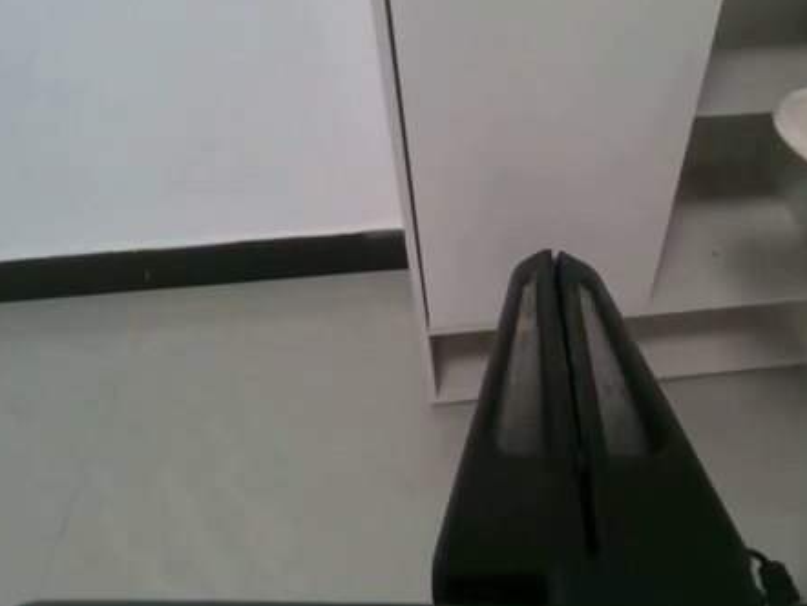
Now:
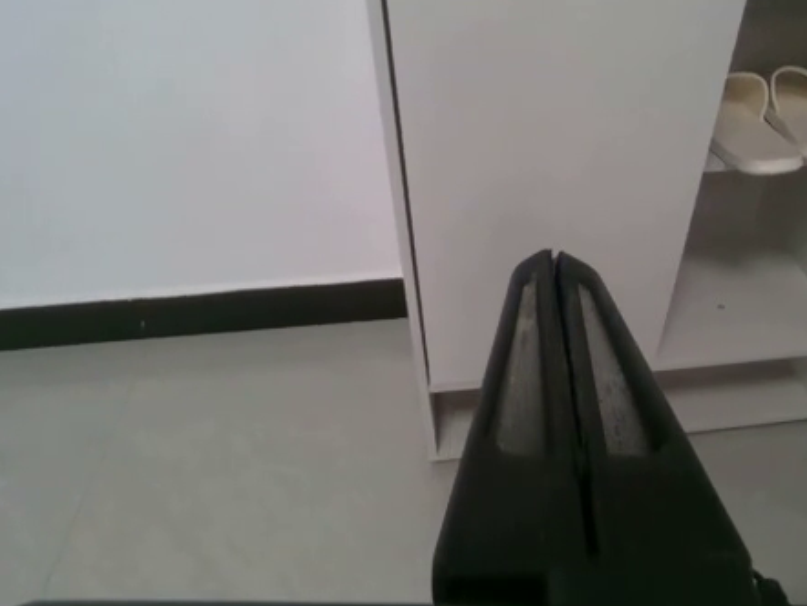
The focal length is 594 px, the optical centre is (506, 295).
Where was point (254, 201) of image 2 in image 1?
[253, 152]
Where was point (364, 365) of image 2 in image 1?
[365, 315]
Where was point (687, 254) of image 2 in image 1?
[676, 206]
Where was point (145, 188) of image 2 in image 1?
[145, 140]
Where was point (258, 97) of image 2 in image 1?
[254, 46]
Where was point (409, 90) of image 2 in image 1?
[406, 31]
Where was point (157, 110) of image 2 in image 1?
[155, 60]
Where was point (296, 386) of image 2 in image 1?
[299, 334]
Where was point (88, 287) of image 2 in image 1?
[92, 239]
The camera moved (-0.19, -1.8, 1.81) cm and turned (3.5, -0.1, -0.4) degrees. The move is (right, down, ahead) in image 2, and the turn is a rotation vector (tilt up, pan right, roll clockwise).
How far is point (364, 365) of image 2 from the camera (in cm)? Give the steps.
In image 1: (365, 315)
Lens distortion: small
With the camera's turn undone = (365, 315) rotated by (-3.5, 0.1, 0.4) degrees = (365, 350)
Parallax in y = 350 - 365 = -15 px
Pixels from centre = 350 - 295 = 55 px
Depth = (focal length × move down - pixels from centre × move ahead) / parallax = (594 × (-1.8) - 55 × 1.81) / (-15) = (-1069.2 - 99.55) / (-15) = -1168.75 / (-15) = 77.9 cm
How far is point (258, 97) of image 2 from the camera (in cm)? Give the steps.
In image 1: (254, 46)
Lens distortion: small
With the camera's turn undone = (254, 46) rotated by (-3.5, 0.1, 0.4) degrees = (263, 86)
Parallax in y = 86 - 97 = -11 px
Pixels from centre = 86 - 295 = -209 px
Depth = (focal length × move down - pixels from centre × move ahead) / parallax = (594 × (-1.8) - (-209) × 1.81) / (-11) = (-1069.2 - (-378.29)) / (-11) = -690.91 / (-11) = 62.8 cm
